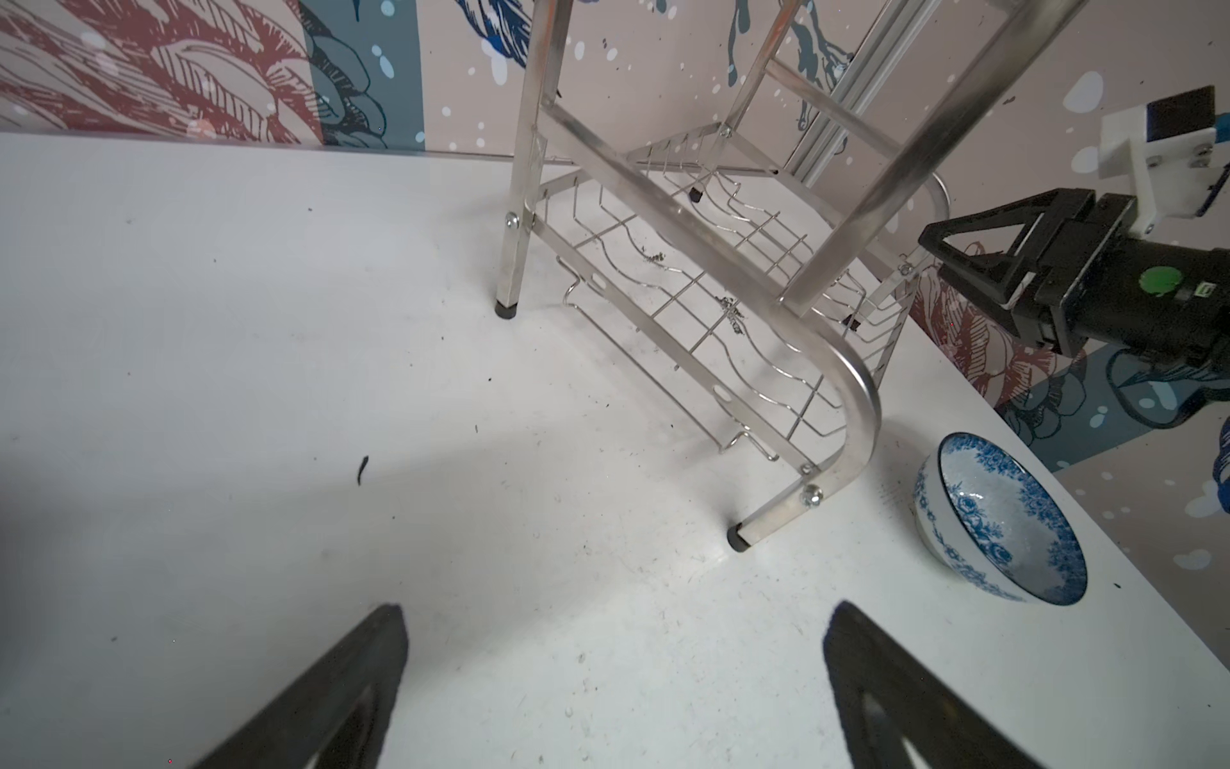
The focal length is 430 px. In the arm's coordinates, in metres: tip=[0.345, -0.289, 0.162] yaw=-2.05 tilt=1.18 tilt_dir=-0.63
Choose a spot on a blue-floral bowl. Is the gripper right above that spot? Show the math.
Blue-floral bowl: at (993, 524)
Where the gripper would land: (505, 697)
Error right in the image ≈ 0.378 m
Error up in the image ≈ 0.112 m
Image right, in the arm's axes = (cos(yaw), sin(yaw)) = (cos(-2.05), sin(-2.05)) = (-0.461, -0.887)
Image up, in the arm's axes = (-sin(yaw), cos(yaw)) = (0.887, -0.461)
Move = error right · image right + error up · image up = 0.378 · (-0.461, -0.887) + 0.112 · (0.887, -0.461) = (-0.075, -0.387) m
Target = tip + move = (0.345, -0.289) + (-0.075, -0.387) = (0.270, -0.676) m
Length of the move = √((-0.075)² + (-0.387)²) = 0.394 m
Lined up (within 0.02 m)? 0.394 ≥ 0.02, so no
